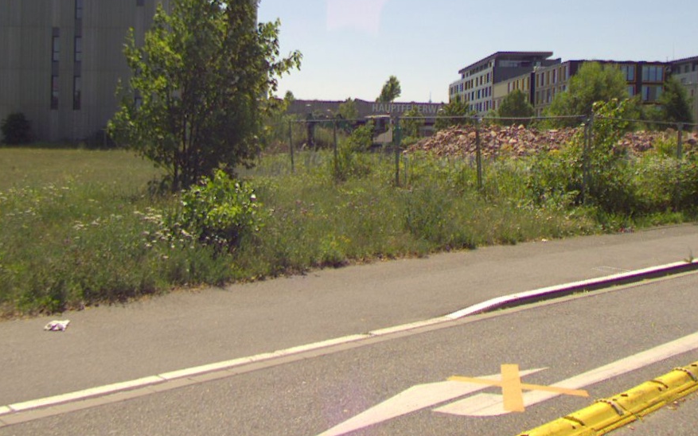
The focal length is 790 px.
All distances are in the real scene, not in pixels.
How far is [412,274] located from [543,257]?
2315 mm

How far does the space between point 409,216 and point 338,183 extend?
370 inches

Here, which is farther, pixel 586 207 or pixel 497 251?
pixel 586 207

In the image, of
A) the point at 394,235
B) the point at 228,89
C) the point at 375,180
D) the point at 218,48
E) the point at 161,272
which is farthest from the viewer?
the point at 375,180

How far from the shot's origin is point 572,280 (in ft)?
29.0

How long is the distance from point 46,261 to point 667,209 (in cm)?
1325

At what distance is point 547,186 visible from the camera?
15.3 m

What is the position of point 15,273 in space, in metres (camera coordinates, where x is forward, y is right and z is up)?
(7.39, -3.18, -0.51)

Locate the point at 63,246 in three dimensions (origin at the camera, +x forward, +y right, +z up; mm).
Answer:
(8456, -3117, -299)

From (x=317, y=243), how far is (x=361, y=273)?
691 millimetres

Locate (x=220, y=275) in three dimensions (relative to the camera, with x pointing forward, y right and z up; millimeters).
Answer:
(8087, -1333, -563)

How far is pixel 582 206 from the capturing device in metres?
13.9

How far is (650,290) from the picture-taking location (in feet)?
28.8

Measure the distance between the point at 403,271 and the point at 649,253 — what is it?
4101 mm

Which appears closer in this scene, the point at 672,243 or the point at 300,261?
the point at 300,261

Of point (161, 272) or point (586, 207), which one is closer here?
point (161, 272)

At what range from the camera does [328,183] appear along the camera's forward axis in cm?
2100

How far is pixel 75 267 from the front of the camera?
24.5 feet

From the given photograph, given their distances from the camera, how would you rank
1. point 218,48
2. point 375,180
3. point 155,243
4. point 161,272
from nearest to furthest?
1. point 161,272
2. point 155,243
3. point 218,48
4. point 375,180

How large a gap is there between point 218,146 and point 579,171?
22.8 feet

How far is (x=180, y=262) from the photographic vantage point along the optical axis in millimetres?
8110

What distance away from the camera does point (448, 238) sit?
11.1 m

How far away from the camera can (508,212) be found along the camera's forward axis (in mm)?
13240
